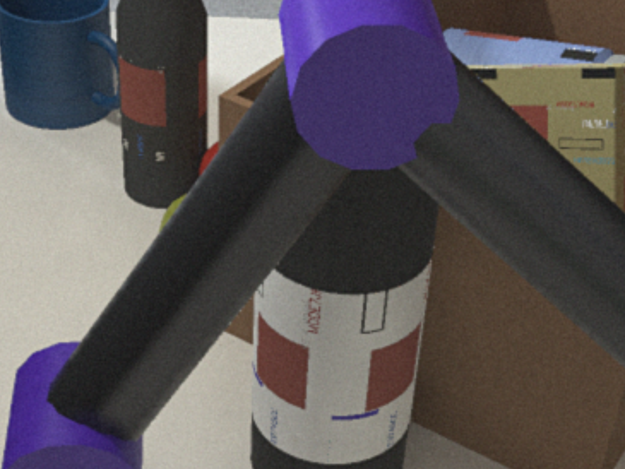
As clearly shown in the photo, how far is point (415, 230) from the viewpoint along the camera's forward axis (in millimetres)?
566

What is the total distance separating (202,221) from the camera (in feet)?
1.502

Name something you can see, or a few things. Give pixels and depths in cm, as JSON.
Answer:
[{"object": "mug", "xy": [59, 53], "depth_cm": 92.4}, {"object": "bottle", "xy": [161, 50], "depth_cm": 81.1}]

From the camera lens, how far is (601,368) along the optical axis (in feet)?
2.046

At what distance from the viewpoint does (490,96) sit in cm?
43.0

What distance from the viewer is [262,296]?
0.606 meters

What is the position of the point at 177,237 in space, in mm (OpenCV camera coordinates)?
(-51, 1, 467)

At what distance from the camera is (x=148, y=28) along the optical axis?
2.635 feet

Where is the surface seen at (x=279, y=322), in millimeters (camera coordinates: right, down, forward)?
(-16, 43, 600)

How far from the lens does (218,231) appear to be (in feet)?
1.494

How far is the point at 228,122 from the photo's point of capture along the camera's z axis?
0.690m
